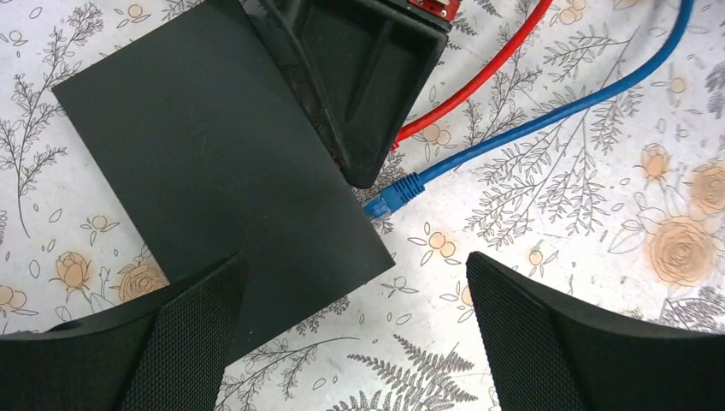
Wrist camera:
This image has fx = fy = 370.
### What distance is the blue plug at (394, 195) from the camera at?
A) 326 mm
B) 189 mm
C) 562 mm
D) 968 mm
B)

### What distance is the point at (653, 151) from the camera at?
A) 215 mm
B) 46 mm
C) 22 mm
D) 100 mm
A)

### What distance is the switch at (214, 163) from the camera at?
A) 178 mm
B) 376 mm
A)

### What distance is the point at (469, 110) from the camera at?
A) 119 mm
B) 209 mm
B)

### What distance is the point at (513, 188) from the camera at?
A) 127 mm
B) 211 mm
B)

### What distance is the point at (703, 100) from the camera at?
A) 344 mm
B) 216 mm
B)

